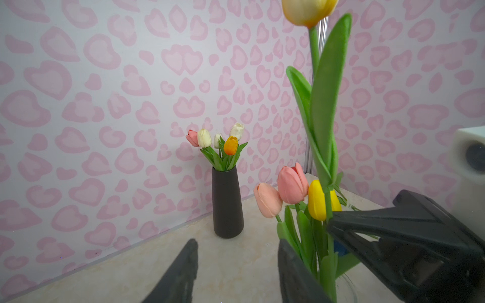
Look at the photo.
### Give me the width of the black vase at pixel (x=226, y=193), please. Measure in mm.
I'd say 86 millimetres.

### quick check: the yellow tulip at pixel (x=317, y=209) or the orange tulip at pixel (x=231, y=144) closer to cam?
I'd say the yellow tulip.

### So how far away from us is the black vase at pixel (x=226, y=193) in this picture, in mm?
I'd say 479 millimetres.

